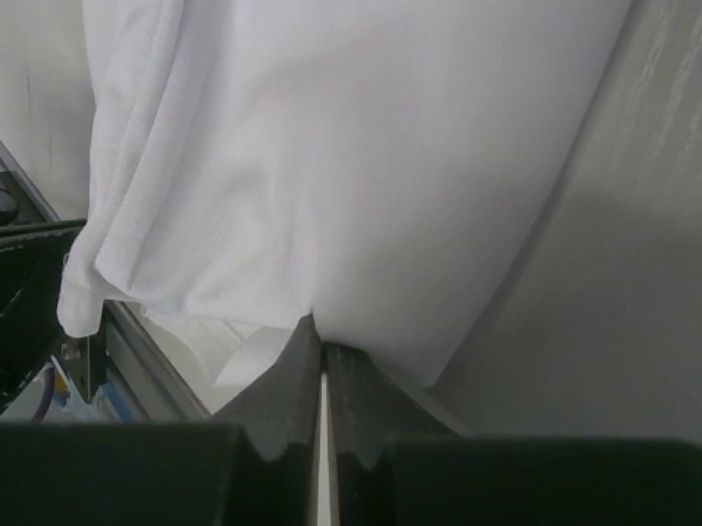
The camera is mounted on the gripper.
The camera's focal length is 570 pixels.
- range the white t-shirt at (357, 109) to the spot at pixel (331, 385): 6.2 cm
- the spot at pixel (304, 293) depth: 14.8 cm
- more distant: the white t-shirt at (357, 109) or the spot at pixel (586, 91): The white t-shirt at (357, 109)
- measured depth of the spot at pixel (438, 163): 11.8 cm
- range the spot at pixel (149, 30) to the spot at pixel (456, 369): 13.5 cm
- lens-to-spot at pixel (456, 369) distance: 13.0 cm
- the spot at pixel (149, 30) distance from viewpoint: 17.3 cm
